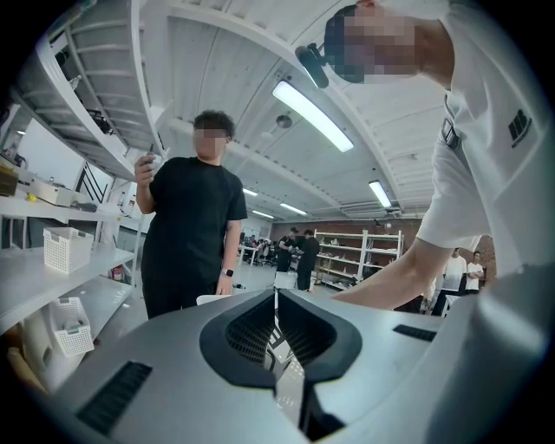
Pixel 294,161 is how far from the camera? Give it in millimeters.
Maybe 2710 mm.
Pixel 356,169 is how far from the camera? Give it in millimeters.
Maybe 2409 mm.
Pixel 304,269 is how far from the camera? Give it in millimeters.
Maybe 3080 mm.
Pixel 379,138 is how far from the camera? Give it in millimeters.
Maybe 1480 mm.
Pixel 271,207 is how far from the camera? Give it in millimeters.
Maybe 5537 mm.
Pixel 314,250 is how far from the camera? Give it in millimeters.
Maybe 3084 mm.
